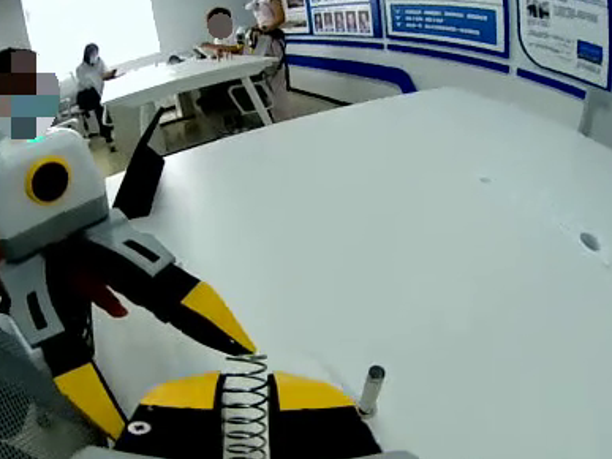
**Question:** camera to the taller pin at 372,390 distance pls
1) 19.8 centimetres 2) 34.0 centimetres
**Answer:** 1

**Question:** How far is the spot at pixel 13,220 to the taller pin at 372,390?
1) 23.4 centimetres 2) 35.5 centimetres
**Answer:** 1

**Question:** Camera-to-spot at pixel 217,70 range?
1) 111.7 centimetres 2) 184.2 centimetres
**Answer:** 2

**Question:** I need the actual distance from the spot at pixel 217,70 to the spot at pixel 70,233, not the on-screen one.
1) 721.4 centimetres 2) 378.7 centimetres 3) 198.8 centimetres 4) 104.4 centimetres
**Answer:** 3

